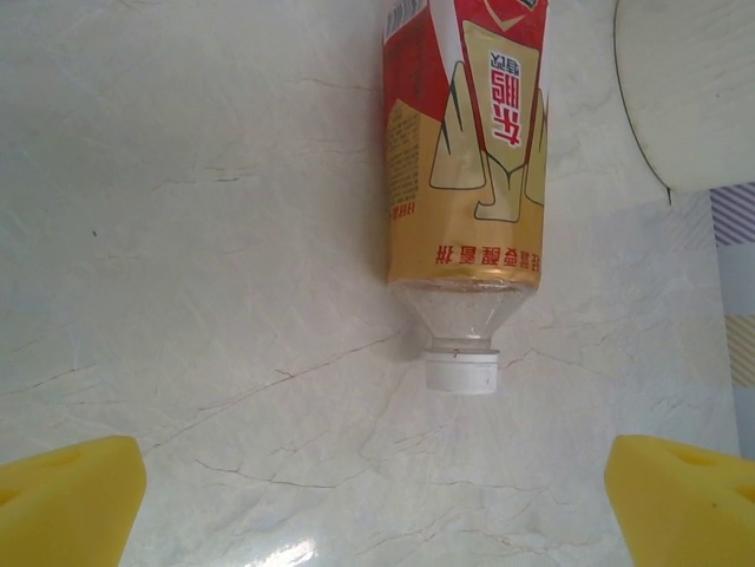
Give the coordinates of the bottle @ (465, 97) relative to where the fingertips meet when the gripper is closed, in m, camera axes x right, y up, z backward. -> 0.036, 0.107, -0.085
